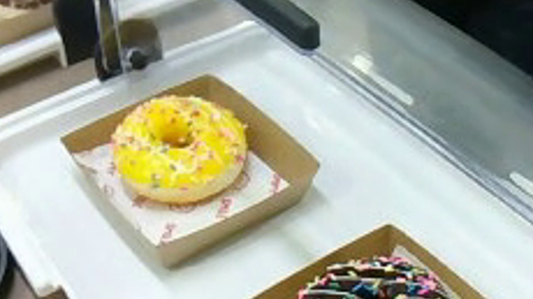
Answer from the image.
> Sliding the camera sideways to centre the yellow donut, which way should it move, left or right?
Left
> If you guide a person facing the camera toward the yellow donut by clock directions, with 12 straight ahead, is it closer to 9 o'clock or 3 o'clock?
3 o'clock
